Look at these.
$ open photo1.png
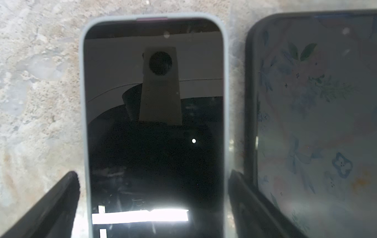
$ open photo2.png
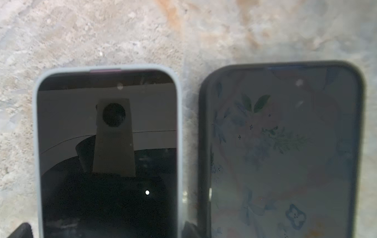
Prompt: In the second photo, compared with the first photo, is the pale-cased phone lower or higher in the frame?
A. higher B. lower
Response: B

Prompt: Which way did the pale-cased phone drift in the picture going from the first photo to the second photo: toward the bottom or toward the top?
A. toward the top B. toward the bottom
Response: B

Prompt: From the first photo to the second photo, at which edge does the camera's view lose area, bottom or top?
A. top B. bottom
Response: B

